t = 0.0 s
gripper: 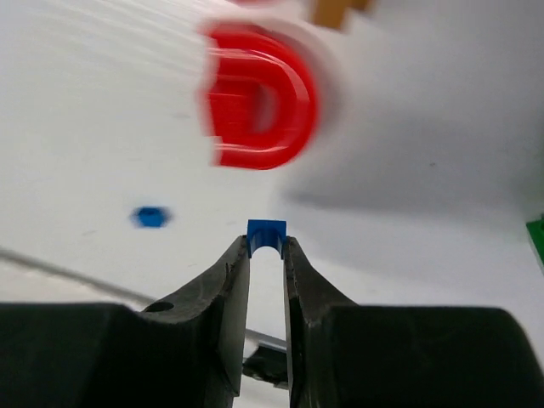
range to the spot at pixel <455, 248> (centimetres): 17.1
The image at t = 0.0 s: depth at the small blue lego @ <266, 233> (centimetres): 13.8
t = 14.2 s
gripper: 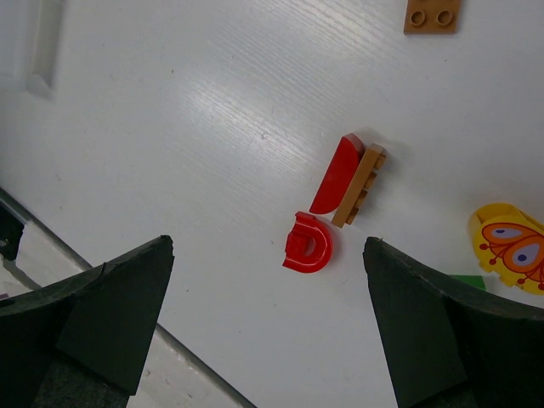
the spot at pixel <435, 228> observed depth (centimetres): 25.8
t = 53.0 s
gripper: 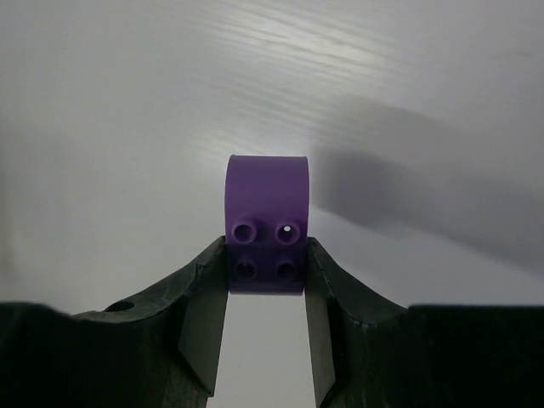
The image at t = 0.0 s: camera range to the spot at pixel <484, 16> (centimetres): 9.7
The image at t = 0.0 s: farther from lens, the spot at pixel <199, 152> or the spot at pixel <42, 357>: spot at pixel <199, 152>
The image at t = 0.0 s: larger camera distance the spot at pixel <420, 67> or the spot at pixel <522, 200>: spot at pixel <522, 200>
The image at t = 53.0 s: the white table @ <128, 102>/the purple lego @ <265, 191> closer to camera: purple lego
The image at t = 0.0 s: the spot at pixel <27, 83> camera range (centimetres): 14.2
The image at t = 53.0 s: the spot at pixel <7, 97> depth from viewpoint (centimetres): 33.2
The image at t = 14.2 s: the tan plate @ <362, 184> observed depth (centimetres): 23.9
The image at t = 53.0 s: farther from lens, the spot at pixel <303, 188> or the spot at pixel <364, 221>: spot at pixel <364, 221>
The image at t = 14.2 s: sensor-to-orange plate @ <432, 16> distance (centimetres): 21.5
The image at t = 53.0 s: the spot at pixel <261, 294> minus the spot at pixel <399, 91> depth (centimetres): -2.6
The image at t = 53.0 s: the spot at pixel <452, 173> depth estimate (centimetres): 16.1
